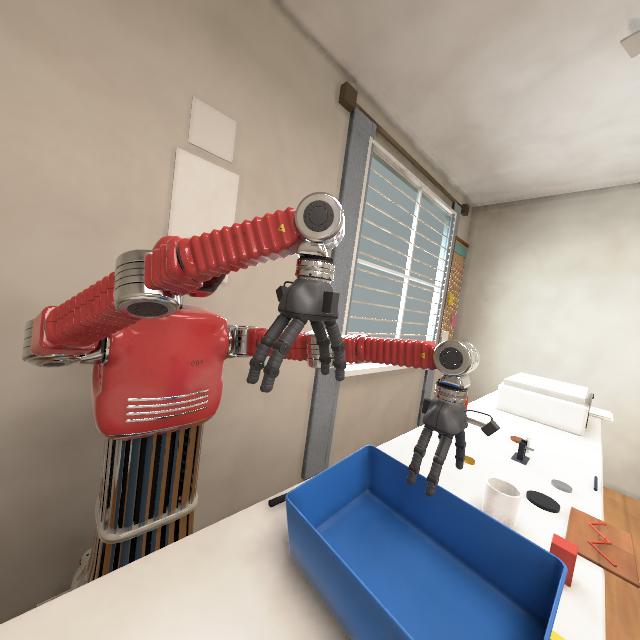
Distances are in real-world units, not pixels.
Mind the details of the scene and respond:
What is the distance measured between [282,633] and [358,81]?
232.8 centimetres

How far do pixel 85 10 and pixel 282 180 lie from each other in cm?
82.8

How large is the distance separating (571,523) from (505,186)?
2918 mm

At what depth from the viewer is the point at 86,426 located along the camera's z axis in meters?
1.011

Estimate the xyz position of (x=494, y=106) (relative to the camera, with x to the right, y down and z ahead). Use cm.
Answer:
(110.2, -134.9, 171.8)

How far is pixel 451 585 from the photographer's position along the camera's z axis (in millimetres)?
483

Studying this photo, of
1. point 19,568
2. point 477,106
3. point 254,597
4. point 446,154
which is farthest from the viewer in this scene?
point 446,154

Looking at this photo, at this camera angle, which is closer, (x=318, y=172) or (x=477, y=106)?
(x=318, y=172)

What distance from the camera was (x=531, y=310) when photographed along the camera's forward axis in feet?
9.142

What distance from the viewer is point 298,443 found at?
70.20 inches

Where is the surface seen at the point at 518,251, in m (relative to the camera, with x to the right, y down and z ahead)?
(2.111, -0.729, 2.893)

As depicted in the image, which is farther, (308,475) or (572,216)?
(572,216)

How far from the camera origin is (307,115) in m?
1.485

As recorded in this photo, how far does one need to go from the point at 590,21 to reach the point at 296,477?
2781mm

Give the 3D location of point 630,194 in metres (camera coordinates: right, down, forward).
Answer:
(2.673, -1.080, 2.341)

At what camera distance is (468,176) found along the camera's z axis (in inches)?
101.50

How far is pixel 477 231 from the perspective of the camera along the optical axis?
3.190 meters

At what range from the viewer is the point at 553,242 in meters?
2.691

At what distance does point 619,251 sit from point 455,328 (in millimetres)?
1514

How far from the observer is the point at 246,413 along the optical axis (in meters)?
1.479

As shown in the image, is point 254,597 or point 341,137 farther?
point 341,137

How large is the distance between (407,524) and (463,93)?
221.5 centimetres

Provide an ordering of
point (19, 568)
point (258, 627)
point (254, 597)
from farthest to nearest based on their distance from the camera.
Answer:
point (19, 568), point (254, 597), point (258, 627)
